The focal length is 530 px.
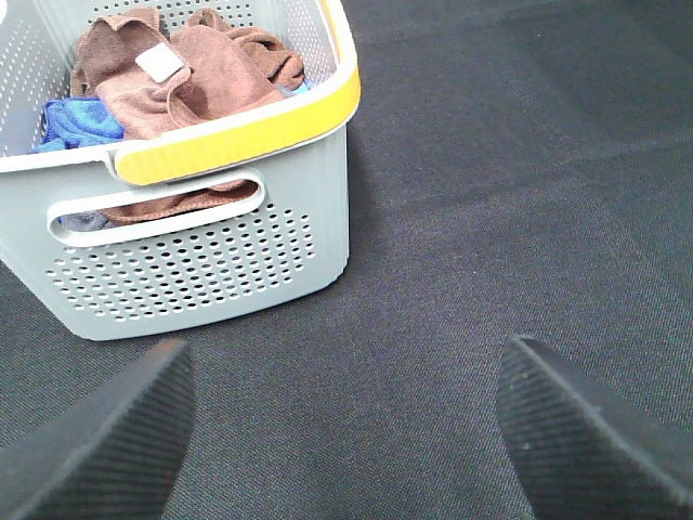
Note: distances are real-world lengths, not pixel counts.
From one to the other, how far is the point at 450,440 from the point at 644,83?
46.3 cm

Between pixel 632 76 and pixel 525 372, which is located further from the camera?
pixel 632 76

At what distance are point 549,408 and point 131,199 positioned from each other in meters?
0.258

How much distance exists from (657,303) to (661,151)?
18.5cm

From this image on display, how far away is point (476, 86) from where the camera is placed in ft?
2.004

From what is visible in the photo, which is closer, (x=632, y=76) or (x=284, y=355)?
(x=284, y=355)

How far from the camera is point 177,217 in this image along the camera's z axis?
0.323 metres

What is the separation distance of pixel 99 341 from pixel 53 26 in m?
0.333

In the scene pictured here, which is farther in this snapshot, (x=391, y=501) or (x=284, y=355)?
(x=284, y=355)

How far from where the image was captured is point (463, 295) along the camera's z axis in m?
0.429

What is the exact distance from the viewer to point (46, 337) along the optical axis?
1.400 ft

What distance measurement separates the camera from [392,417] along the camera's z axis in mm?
368

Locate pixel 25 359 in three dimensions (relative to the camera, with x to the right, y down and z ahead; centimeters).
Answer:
(-24.5, 9.5, 41.5)

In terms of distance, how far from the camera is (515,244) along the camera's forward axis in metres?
0.459

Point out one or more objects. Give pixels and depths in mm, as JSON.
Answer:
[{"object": "grey basket", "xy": [217, 260], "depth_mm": 362}, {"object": "blue cloth", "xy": [70, 121], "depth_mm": 472}, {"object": "reddish-brown towel", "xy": [190, 70], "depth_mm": 487}]

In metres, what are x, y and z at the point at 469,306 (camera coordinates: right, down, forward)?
(0.099, 0.055, 0.422)

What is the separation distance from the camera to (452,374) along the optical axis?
38.6 centimetres

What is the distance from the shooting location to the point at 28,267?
13.15 inches
